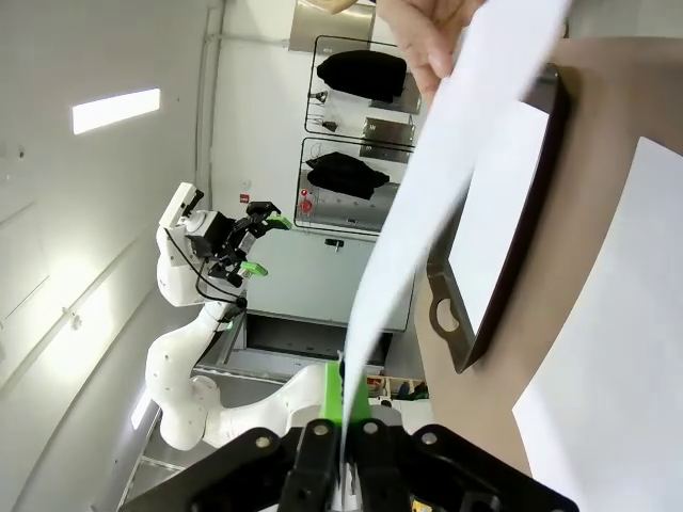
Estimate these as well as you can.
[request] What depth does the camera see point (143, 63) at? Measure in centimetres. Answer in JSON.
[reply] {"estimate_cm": 251.4}
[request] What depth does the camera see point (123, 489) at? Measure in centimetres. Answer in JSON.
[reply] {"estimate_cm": 259.4}
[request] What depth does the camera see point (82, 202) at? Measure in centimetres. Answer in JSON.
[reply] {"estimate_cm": 216.6}
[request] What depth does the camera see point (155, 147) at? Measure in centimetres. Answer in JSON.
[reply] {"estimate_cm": 302.7}
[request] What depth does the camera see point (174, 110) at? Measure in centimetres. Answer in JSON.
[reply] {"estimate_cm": 321.4}
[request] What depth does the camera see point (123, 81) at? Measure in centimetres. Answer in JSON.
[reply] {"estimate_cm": 232.8}
